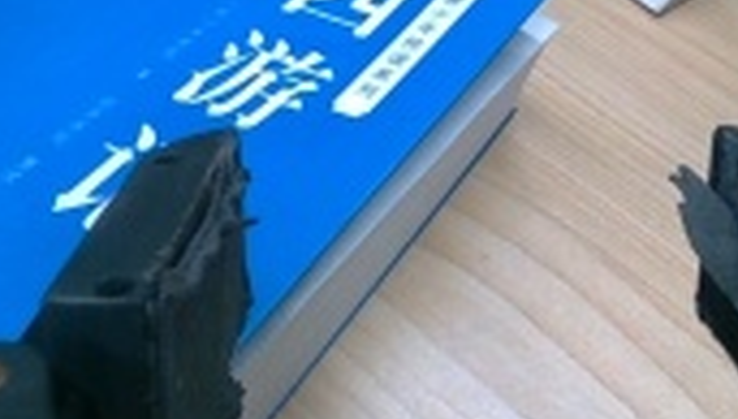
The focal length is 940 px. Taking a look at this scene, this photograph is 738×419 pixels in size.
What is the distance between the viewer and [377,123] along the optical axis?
0.566ft

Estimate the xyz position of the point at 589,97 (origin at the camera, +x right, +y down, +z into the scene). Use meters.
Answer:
(0.059, -0.030, 0.246)

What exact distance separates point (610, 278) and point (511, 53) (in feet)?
0.181

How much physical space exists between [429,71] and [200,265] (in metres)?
0.107

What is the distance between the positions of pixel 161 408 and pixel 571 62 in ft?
0.664

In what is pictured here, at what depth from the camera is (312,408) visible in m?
0.183

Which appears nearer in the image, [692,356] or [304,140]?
[304,140]

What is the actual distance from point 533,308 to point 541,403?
0.072ft

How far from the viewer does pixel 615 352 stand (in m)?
0.199

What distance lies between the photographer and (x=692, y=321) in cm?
20.6

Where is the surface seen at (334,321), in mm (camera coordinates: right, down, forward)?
(-6, 21, 184)

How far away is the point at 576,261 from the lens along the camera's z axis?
212 mm

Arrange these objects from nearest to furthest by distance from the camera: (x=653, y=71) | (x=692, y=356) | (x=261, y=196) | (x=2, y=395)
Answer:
(x=2, y=395) → (x=261, y=196) → (x=692, y=356) → (x=653, y=71)

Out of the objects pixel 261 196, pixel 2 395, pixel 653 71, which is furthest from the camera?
pixel 653 71

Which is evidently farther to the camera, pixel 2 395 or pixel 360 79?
pixel 360 79

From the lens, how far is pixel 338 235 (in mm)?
158

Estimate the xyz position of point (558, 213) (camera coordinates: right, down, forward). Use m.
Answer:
(0.045, 0.001, 0.221)

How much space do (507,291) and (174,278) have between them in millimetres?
137

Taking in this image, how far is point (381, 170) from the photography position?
0.165m

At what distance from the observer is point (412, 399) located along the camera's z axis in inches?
7.35

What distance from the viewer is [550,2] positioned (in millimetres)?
270

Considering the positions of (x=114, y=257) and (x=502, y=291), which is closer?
(x=114, y=257)

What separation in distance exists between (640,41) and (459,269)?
0.333 ft
